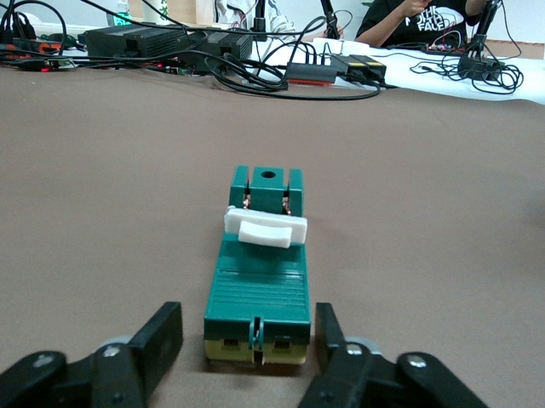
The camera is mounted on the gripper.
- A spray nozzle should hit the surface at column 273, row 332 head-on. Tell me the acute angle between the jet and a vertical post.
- 78 deg
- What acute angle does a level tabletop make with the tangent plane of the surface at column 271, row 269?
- 2 deg
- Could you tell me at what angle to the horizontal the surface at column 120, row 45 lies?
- 85 deg
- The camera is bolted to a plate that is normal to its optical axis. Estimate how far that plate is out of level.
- 57 deg
